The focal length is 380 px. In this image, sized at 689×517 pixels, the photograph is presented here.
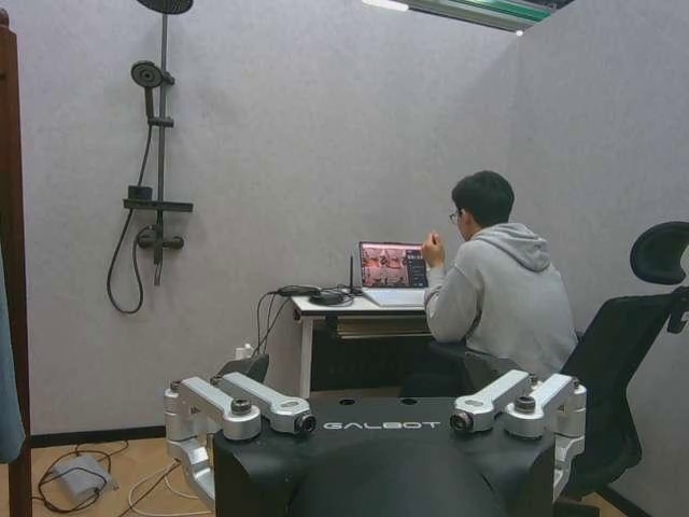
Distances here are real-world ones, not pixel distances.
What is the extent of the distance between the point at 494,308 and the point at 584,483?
48.5cm

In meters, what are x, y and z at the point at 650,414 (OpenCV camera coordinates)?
(1.131, 0.547, 1.307)

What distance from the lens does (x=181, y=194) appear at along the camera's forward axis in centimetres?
166.1

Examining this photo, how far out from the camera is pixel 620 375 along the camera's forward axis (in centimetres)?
103.2

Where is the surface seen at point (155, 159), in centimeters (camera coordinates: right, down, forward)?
(-75.4, -42.8, 161.1)

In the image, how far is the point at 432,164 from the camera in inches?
77.34

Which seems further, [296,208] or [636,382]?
[296,208]

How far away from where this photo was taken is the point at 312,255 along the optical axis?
1.849m

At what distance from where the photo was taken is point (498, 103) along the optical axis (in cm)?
202.4

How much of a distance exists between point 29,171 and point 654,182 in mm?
2361

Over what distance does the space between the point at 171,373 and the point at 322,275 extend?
0.834 metres

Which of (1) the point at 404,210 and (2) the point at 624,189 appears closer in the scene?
(2) the point at 624,189

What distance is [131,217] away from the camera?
1.613 meters

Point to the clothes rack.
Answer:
[14,269]

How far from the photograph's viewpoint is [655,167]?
1331 mm

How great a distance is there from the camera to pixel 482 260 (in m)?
1.090

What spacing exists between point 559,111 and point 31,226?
91.84 inches
